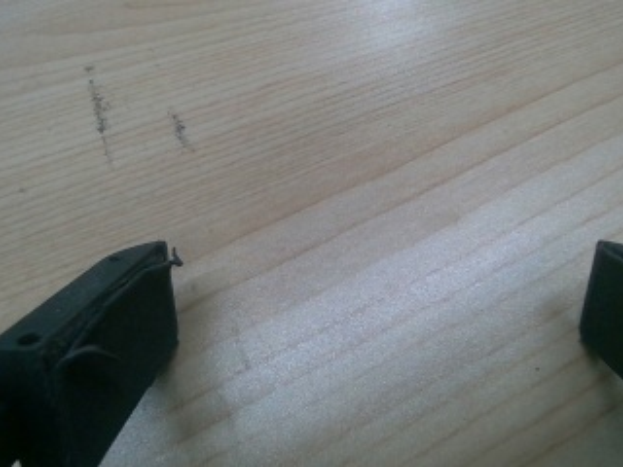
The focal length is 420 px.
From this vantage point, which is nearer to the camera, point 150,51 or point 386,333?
point 386,333

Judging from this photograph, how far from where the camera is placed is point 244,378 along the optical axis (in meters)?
0.10

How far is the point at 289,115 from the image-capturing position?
0.13 metres

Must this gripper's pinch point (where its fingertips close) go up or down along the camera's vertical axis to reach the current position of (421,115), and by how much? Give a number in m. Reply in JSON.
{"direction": "up", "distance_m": 0.044}

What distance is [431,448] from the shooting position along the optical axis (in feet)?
0.29

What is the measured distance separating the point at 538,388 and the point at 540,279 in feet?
0.09

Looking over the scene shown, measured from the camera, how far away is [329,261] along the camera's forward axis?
109 mm

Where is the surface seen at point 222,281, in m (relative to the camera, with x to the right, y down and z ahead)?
(-0.022, 0.012, 0.108)

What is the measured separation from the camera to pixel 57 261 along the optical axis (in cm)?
11.2

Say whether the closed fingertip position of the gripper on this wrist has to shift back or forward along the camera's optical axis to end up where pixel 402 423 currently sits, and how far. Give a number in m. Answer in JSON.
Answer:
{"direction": "back", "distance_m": 0.021}

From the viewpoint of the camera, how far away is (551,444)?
3.49 inches

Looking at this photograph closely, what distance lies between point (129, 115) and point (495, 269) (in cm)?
11.6

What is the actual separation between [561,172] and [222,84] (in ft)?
0.35

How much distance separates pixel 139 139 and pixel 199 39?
43 mm

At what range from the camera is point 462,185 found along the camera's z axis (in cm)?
11.7

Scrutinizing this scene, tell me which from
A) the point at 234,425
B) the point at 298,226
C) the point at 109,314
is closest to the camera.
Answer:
the point at 109,314

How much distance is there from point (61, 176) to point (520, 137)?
0.442 ft

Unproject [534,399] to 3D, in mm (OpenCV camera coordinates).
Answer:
(50, 38, 93)

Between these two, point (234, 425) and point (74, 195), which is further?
point (74, 195)

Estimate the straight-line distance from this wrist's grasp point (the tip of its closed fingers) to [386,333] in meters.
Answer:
0.02

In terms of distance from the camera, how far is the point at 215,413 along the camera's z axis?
95 mm

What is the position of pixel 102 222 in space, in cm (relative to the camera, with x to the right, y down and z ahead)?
(-5.6, -0.3, 11.7)

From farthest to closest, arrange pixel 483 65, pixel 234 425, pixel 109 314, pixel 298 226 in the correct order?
pixel 483 65 > pixel 298 226 > pixel 234 425 > pixel 109 314

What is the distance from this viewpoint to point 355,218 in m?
0.11

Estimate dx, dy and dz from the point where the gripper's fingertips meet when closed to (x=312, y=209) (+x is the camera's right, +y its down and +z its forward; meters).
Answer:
(-0.015, -0.014, 0.003)

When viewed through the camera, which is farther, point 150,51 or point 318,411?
point 150,51

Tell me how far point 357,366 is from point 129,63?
12.1cm
